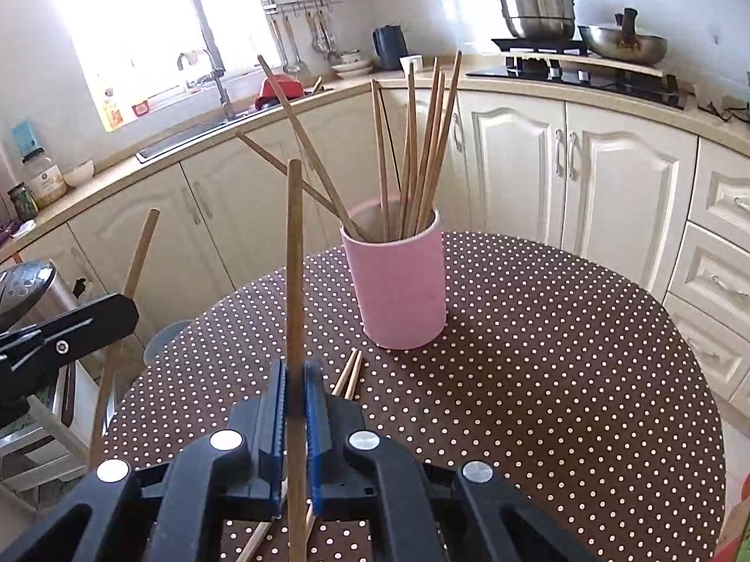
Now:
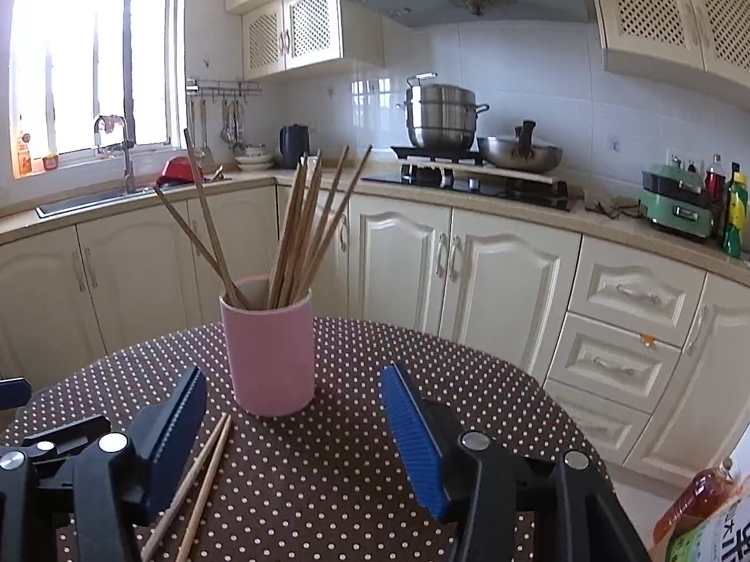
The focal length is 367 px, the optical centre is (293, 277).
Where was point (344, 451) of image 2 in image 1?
[478, 386]
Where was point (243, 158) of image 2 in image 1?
[341, 66]
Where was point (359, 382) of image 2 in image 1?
[491, 307]
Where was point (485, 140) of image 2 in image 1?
[587, 29]
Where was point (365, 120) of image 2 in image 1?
[458, 14]
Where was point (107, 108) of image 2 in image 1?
[186, 44]
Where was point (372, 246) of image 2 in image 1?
[488, 145]
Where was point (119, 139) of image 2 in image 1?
[207, 70]
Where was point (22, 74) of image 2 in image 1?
[87, 36]
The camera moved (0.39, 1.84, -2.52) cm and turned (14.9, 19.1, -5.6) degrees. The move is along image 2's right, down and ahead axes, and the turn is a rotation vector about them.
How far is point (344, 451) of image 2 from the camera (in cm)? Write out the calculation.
Match in image 1: (478, 386)
Lens distortion: too large to triangulate
Depth ≈ 27.1 cm
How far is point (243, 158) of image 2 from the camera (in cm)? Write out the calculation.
Match in image 1: (341, 66)
Lens distortion: too large to triangulate
Depth ≈ 188.7 cm
